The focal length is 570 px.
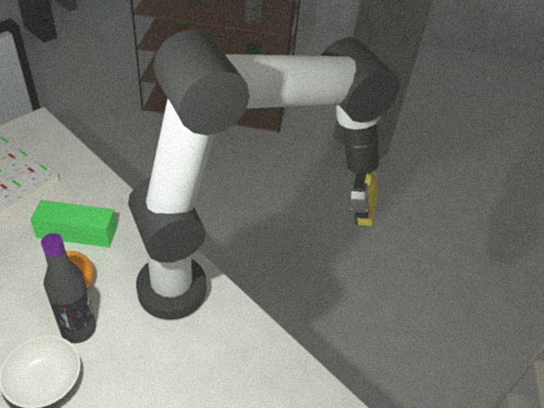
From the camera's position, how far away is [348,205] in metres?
2.543

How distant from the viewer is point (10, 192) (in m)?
1.125

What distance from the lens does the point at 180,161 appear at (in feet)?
2.539

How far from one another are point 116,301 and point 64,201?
28.0cm

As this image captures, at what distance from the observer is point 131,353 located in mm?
939

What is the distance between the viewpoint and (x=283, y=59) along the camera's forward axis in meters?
0.792

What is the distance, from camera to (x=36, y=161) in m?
1.193

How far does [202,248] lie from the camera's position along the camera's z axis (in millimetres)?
2306

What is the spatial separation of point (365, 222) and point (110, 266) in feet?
1.574

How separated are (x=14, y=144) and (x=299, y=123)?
1.852 metres

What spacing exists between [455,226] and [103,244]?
180.4 cm

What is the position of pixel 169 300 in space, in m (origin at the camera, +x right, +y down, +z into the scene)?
(-0.175, 0.165, 0.975)

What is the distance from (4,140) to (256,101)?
72.7 centimetres

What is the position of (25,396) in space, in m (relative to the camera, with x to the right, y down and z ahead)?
(-0.379, 0.296, 0.866)

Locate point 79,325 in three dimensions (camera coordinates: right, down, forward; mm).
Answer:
(-310, 196, 910)

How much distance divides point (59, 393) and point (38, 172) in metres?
0.493

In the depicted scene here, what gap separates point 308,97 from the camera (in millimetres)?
827

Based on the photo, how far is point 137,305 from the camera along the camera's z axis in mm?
1003
